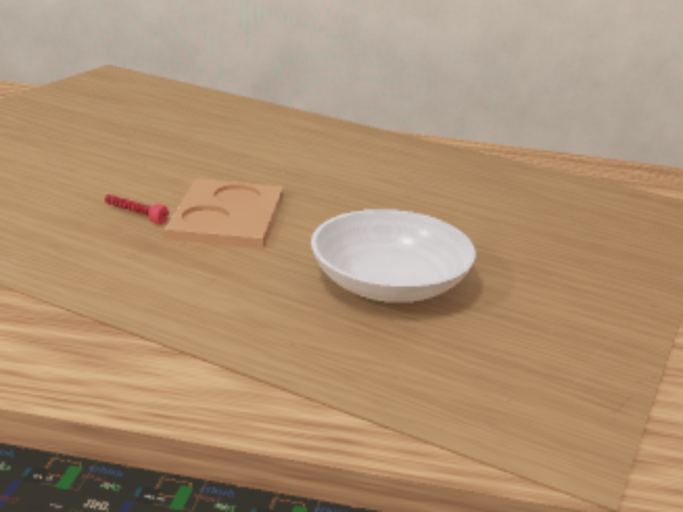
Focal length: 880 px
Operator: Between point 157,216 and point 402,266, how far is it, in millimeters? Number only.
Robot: 190
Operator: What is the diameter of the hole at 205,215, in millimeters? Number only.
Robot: 37
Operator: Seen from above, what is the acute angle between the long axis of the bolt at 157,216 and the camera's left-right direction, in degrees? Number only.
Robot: 27
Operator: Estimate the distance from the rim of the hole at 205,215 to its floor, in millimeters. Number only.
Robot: 4
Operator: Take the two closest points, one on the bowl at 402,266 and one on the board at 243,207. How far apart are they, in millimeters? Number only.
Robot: 48
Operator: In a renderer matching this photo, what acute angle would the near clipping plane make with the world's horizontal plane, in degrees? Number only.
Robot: 62
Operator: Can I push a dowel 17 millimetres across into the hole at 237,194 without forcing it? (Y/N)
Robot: Y
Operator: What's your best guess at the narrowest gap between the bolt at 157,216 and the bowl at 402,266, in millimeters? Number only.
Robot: 129
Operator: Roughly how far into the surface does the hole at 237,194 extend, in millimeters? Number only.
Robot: 4
